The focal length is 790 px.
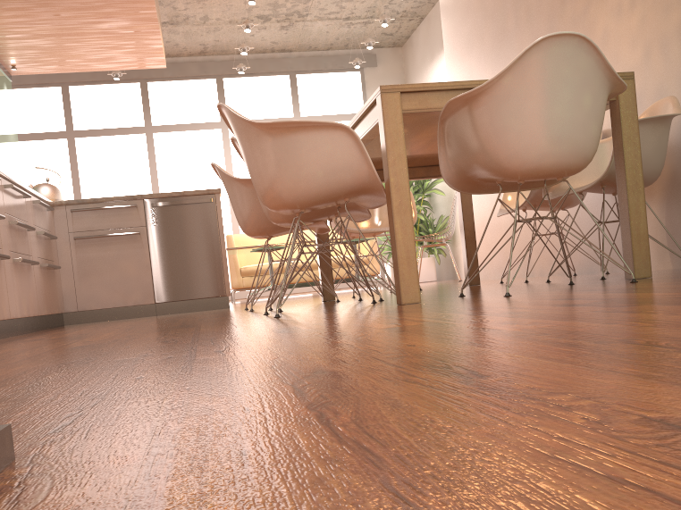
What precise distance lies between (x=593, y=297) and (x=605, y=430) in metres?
1.63

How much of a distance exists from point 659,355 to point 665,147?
3.22m

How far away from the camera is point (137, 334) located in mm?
2712

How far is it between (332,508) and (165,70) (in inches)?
441

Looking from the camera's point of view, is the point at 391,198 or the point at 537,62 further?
the point at 391,198

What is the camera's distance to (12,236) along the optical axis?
4451 millimetres

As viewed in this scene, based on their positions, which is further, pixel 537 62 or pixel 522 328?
pixel 537 62

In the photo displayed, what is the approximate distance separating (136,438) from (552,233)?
4288 millimetres

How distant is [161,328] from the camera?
3091 mm

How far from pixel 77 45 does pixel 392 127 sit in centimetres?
573

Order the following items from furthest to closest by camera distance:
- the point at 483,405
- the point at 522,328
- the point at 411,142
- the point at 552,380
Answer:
the point at 411,142, the point at 522,328, the point at 552,380, the point at 483,405

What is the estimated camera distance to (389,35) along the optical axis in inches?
433

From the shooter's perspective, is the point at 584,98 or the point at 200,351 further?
the point at 584,98

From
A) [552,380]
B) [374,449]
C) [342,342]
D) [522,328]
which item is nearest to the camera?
[374,449]

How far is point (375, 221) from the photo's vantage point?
5674mm

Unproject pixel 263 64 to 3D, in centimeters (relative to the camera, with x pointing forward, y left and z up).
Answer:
(1122, 107, 263)

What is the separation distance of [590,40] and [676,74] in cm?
157

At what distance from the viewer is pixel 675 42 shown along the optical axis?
3.99 m

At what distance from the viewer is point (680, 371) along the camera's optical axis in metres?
0.67

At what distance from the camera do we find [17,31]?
7.25 metres

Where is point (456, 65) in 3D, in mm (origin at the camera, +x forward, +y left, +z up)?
(7251, -1051, 1706)

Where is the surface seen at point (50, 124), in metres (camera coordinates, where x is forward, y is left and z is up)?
(10.74, 3.85, 1.72)

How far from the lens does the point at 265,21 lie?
9980 mm
